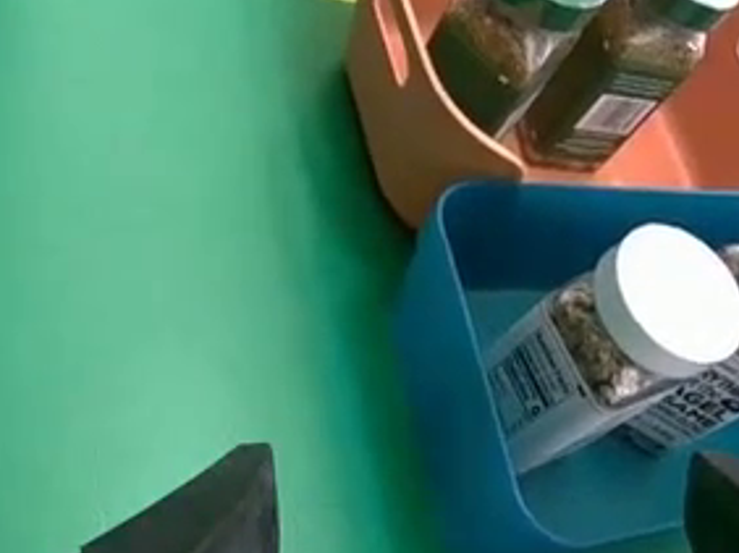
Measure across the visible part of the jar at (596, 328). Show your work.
Physical size ≈ 4.5 cm
Edges: (568, 283), (645, 408)
Size in the image = √((645 - 568)² + (408 - 283)²) = 147 px
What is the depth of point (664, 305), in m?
0.239
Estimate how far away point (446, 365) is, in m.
0.282
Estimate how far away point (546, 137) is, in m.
0.382
